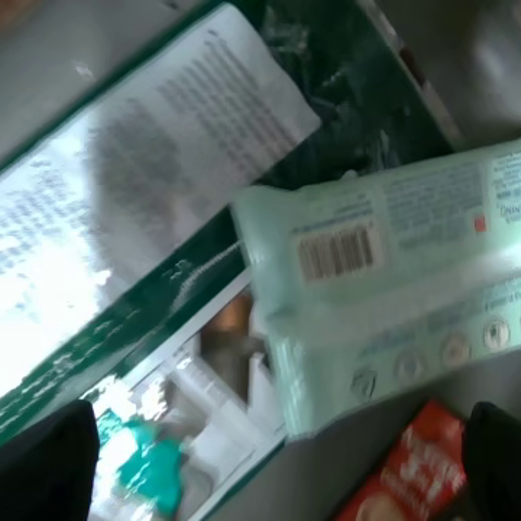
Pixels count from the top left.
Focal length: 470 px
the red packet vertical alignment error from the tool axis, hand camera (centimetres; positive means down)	9.4
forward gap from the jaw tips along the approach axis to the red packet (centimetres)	5.8
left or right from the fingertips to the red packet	right
